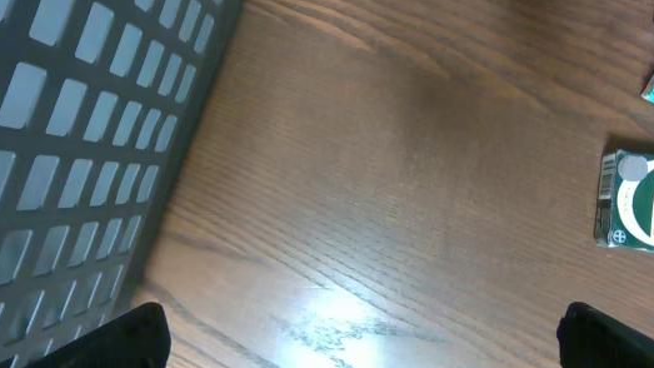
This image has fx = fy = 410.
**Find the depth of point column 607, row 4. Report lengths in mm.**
Approx. 274 millimetres.

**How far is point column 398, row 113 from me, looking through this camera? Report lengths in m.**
Approx. 0.301 metres.

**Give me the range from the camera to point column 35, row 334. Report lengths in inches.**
Approx. 8.8 inches.

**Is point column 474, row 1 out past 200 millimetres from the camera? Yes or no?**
Yes.

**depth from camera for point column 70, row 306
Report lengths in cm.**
Approx. 24.5 centimetres.

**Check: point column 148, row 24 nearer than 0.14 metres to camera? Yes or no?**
No.

